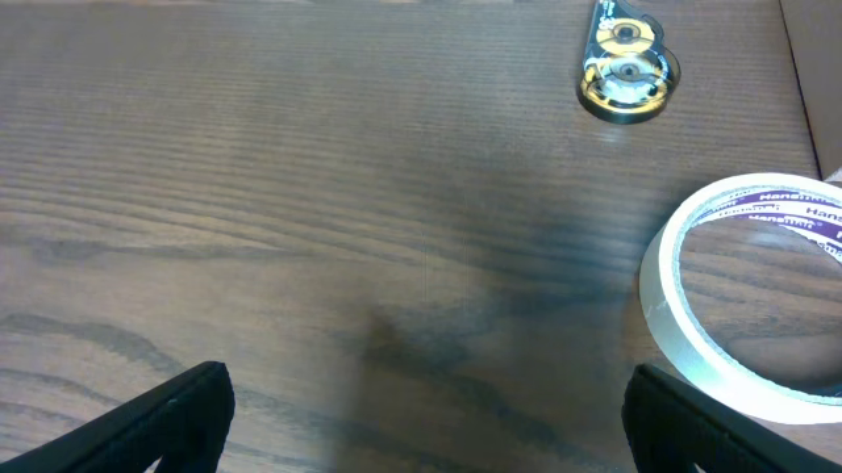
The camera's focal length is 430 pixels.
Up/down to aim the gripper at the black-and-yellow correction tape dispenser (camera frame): up
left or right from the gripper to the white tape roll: right
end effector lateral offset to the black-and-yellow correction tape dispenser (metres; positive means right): 0.103
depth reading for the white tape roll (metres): 0.168
